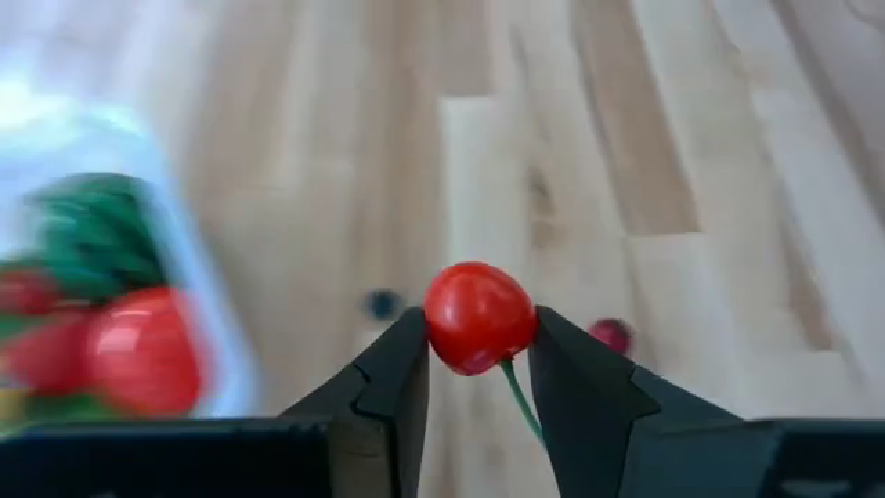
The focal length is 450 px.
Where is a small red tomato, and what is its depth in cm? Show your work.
Position in the image: (477, 303)
Edges: (451, 266), (500, 359)
Span in pixels = √((500 − 451)² + (359 − 266)²) = 105 px
Real span ≈ 2.3 cm
Distance = focal length × real span ÷ span in pixels = 450 × 2.3 ÷ 105 = 9.9 cm
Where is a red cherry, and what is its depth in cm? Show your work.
Position in the image: (610, 331)
Edges: (597, 322), (630, 345)
Span in pixels = √((630 − 597)² + (345 − 322)²) = 40 px
Real span ≈ 1.7 cm
Distance = focal length × real span ÷ span in pixels = 450 × 1.7 ÷ 40 = 19.1 cm
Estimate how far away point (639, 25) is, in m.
0.29
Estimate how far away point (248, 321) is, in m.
0.23
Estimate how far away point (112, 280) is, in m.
0.20
